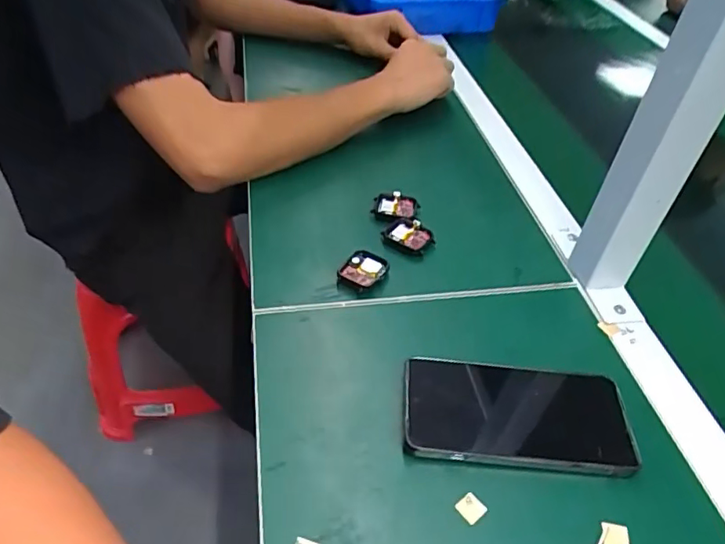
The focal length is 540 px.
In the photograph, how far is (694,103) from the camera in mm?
369

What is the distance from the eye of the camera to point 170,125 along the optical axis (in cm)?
51.0

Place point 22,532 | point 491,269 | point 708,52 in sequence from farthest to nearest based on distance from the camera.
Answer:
1. point 491,269
2. point 708,52
3. point 22,532

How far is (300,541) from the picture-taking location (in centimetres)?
32.7

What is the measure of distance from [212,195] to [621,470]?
0.453m

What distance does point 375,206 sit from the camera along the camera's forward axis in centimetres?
55.4

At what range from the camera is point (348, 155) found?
60.1cm

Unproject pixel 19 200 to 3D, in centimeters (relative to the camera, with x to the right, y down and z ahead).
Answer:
(-47.7, -10.0, 74.7)

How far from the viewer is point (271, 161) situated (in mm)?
592

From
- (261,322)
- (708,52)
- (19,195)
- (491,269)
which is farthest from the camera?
(19,195)

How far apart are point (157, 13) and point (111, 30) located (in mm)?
49

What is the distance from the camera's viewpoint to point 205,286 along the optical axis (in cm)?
71.2

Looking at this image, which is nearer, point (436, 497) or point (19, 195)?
point (436, 497)

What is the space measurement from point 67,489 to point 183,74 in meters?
0.374

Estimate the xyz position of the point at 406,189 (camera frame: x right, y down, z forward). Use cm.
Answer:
(4.7, -8.9, 57.7)

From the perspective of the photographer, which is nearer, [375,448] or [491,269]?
[375,448]

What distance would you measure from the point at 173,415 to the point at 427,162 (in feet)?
2.566

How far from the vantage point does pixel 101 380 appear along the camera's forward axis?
3.386 feet

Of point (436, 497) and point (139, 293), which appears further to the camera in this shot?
point (139, 293)

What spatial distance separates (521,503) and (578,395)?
0.921 ft

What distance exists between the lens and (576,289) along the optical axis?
19.65 inches

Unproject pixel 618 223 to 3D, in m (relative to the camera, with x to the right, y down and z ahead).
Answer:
(0.210, -0.039, 0.440)

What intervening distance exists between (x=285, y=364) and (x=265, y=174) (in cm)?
25.5
